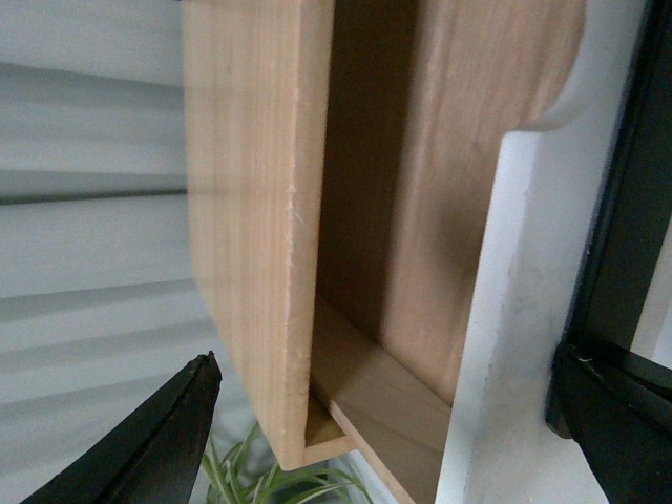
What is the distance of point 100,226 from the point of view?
0.40 meters

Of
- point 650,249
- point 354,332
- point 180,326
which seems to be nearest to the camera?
point 650,249

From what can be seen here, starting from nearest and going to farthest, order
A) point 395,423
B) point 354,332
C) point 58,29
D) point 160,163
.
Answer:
point 395,423, point 354,332, point 58,29, point 160,163

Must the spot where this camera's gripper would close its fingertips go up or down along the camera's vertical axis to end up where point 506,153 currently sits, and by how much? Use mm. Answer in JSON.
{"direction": "up", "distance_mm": 40}

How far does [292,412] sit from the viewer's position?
17.6cm

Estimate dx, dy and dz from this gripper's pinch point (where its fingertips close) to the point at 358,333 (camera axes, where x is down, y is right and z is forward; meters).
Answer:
(0.025, 0.005, 0.156)

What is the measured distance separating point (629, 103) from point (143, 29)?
38.9 centimetres

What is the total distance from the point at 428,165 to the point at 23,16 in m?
0.34

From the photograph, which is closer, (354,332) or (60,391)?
(354,332)

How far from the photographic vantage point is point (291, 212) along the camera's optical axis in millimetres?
147

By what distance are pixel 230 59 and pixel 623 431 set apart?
0.676 ft

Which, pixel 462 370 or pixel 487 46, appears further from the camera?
pixel 487 46

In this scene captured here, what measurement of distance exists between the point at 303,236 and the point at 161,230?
0.32 meters

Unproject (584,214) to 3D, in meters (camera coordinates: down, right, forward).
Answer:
(-0.008, 0.048, 0.081)

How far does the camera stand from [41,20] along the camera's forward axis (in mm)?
323

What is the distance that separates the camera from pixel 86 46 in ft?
1.12

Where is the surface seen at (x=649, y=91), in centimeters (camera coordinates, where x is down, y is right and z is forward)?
(-2.9, 5.6, 7.3)

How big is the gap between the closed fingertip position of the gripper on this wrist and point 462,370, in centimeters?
2.2

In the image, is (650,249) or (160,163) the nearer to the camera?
(650,249)

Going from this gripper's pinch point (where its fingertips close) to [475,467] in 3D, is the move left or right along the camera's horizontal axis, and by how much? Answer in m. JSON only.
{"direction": "right", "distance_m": 0.023}

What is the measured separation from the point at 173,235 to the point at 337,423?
300 millimetres

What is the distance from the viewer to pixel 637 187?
80mm

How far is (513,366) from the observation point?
8.8cm

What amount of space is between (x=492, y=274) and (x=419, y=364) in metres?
0.15

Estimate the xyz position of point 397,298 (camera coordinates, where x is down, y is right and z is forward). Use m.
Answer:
(0.022, 0.033, 0.228)

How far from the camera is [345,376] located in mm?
218

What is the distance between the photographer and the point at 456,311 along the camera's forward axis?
19.2 centimetres
